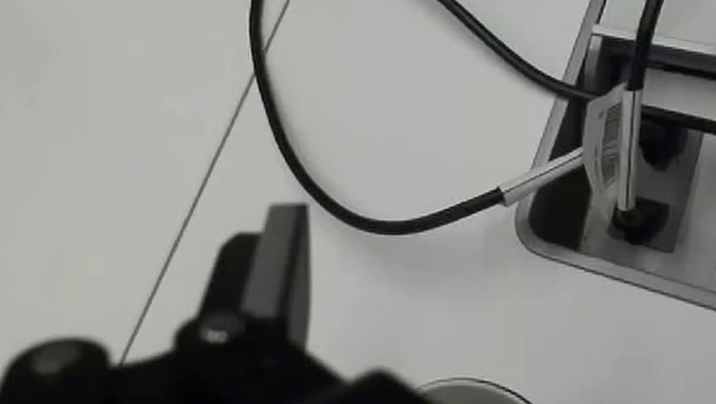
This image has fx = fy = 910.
<question>Distance between pixel <621, 347> and pixel <6, 49> please
I need it in metres. Number only.</question>
<answer>0.423</answer>
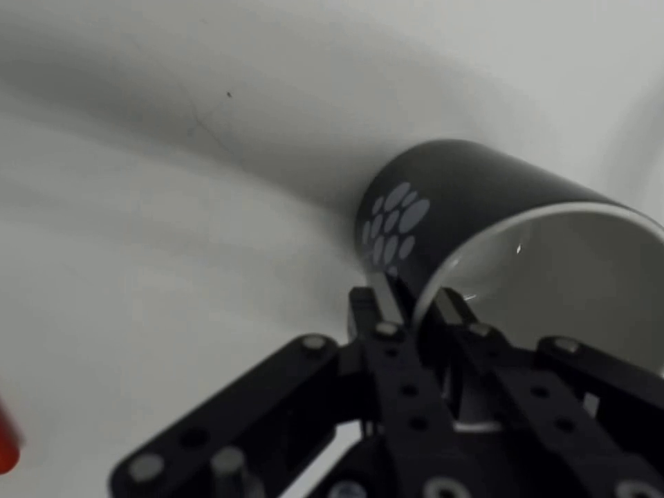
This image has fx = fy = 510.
<question>Distance between pixel <299, 109> and pixel <54, 203> please
I need it in metres. Number only.</question>
<answer>0.106</answer>
